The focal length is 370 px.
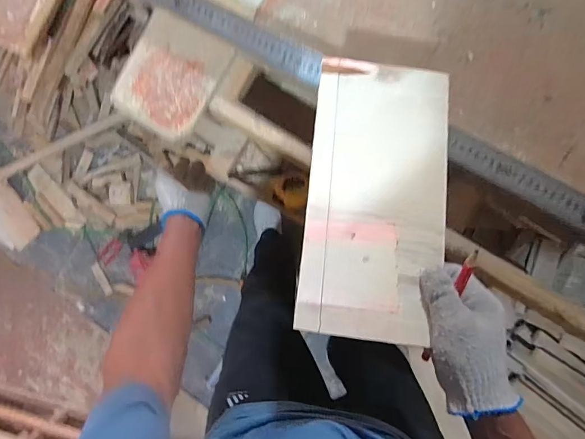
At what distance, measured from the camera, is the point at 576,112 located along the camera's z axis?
52.2 centimetres

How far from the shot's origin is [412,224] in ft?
1.327

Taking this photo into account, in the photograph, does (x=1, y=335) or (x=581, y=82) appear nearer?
(x=581, y=82)

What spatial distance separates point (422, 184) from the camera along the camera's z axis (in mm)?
414

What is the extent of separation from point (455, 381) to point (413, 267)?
0.110 meters

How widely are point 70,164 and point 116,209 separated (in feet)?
0.902

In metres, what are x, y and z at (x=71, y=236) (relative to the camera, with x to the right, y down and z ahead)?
(-0.880, 0.068, 1.412)

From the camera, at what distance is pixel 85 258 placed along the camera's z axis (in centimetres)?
141.3

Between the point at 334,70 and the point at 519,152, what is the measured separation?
28.4cm

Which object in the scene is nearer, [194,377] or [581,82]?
[581,82]

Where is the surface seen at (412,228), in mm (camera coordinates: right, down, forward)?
(125, 10, 403)

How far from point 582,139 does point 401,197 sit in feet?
0.980

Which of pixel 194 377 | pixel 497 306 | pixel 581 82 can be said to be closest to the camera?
pixel 497 306

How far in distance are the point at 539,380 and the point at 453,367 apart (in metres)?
1.010

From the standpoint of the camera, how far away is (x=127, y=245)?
1.393 metres

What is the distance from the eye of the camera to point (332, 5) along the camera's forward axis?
0.538 m

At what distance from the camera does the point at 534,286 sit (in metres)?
0.557

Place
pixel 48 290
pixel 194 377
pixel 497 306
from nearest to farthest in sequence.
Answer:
1. pixel 497 306
2. pixel 194 377
3. pixel 48 290

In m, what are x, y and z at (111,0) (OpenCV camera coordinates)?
(-0.552, -0.665, 1.090)

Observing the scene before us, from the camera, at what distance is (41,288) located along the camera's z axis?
142.5 cm

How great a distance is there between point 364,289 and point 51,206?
146.8 cm

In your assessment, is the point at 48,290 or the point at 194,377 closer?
the point at 194,377

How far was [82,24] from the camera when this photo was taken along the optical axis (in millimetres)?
1080
